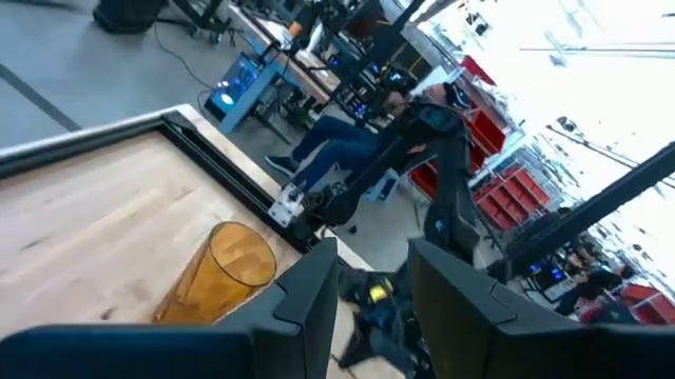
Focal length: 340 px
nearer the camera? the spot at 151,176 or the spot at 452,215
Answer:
The spot at 452,215
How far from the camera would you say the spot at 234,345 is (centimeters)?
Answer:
3.4 cm
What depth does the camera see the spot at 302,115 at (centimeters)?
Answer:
348.9 cm
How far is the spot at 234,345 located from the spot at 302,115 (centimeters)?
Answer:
356.8 cm
